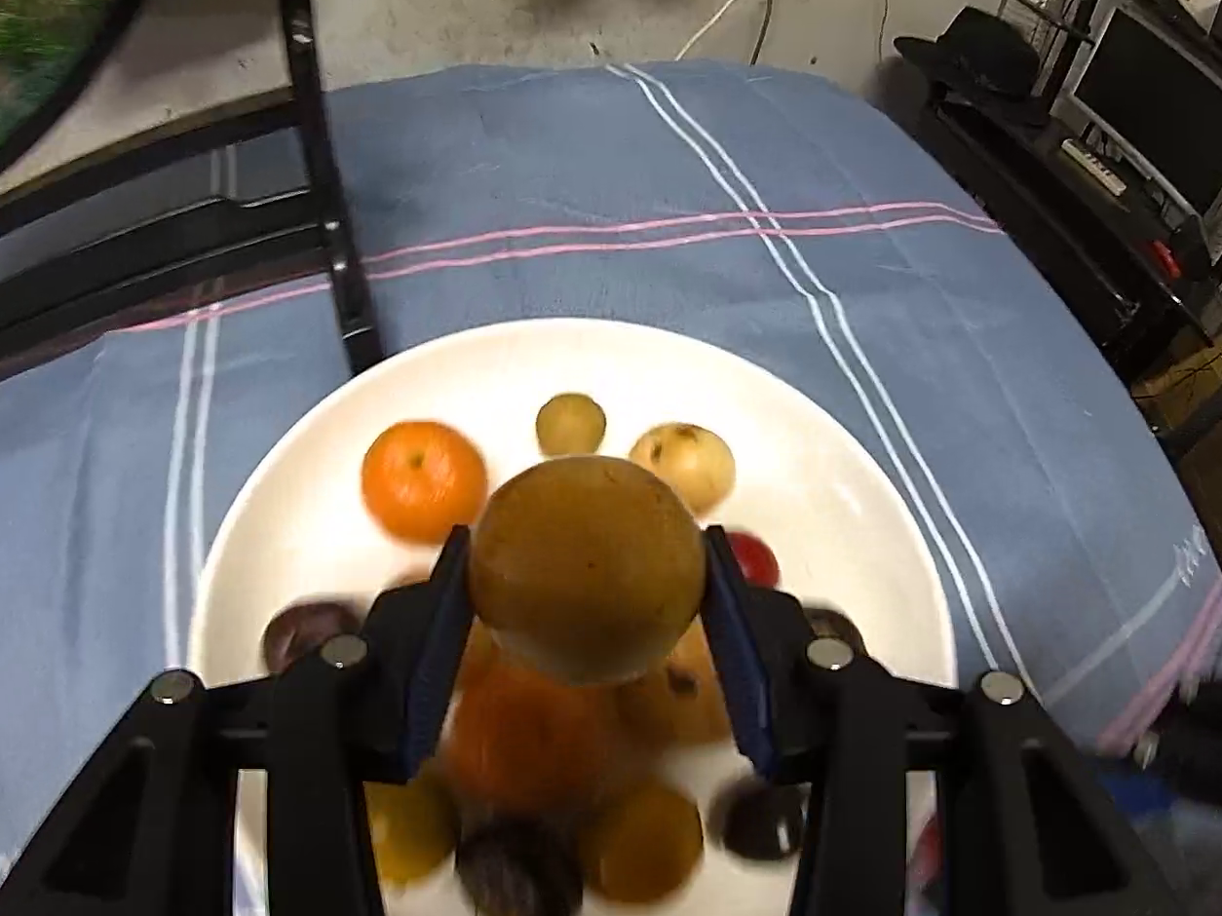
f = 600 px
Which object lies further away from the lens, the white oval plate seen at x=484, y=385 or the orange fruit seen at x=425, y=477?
the white oval plate

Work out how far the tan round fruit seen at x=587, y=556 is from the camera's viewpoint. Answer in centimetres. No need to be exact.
10cm

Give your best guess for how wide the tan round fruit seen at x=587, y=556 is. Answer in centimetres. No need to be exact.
4cm

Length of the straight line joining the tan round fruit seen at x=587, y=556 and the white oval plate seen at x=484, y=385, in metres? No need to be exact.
0.14m

